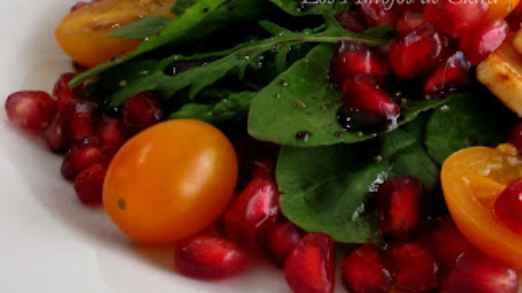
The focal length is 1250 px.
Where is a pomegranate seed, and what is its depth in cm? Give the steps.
Position in the image: (209, 258)
Edge pixels: (174, 256), (244, 259)
Apparent size = √((244 - 174)² + (259 - 256)²) = 70 px
Physical size ≈ 1.3 cm
Distance from the camera = focal length · physical size / apparent size = 1250 · 1.3 / 70 = 23.2 cm
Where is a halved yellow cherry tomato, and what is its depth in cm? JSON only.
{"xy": [505, 243], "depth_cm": 22.1}
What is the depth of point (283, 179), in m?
0.24
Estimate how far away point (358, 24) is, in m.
0.26
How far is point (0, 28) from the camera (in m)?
0.28
